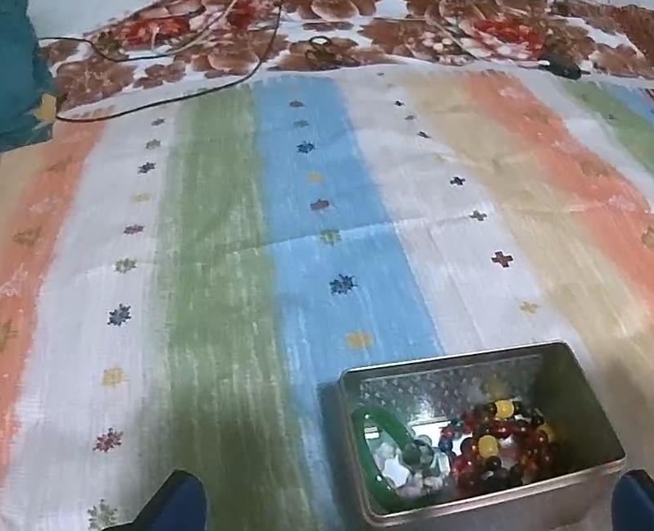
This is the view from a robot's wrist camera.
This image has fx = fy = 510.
**What's the straight distance from pixel (x=11, y=200) over to the open metal tin at (x=486, y=520)? (in mm) Format: JSON**
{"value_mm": 616}

**Where in the image do you see the striped cloth, and how far from the camera (in mm)? Format: JSON**
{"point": [318, 256], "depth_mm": 436}

**Measure the straight-line distance from pixel (x=250, y=58) to pixel (x=201, y=207). (in mm) Format: JSON**
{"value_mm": 424}

**Next: pixel (x=629, y=175) or pixel (x=129, y=362), which is closer to the camera? Format: JSON**
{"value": "pixel (x=129, y=362)"}

